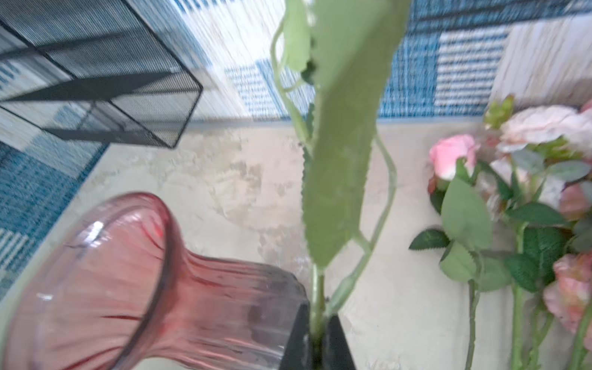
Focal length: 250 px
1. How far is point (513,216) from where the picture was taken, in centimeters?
21.3 centimeters
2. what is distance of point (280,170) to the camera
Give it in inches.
16.3 inches
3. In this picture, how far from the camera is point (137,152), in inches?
23.7 inches
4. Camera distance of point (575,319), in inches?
7.2 inches
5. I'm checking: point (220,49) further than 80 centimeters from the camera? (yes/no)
no
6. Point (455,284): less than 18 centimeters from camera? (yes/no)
no
